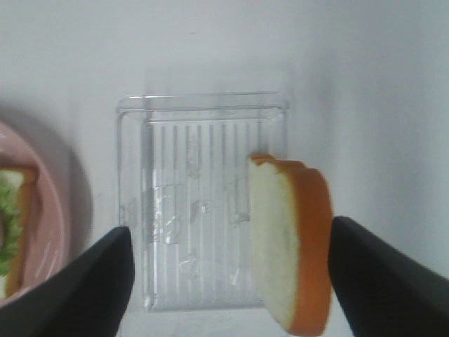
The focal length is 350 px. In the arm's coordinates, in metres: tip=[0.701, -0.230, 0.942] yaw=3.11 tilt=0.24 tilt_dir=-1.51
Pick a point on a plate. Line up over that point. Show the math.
Plate: at (49, 226)
Going straight down, the gripper lands at: (223, 162)
Error right in the picture ≈ -0.152 m
Error up in the picture ≈ -0.057 m
Picture right, in the arm's axes = (cos(yaw), sin(yaw)) = (cos(3.11), sin(3.11)) = (-1.000, 0.032)
Picture up, in the arm's axes = (-sin(yaw), cos(yaw)) = (-0.032, -1.000)
Move = error right · picture right + error up · picture up = -0.152 · (-1.000, 0.032) + (-0.057) · (-0.032, -1.000) = (0.154, 0.052) m
Goal = tip + move = (0.701, -0.230) + (0.154, 0.052) = (0.855, -0.178) m
Distance to move = √(0.154² + 0.052²) = 0.163 m
Lined up to begin with (within 0.02 m)? 0.163 ≥ 0.02, so no
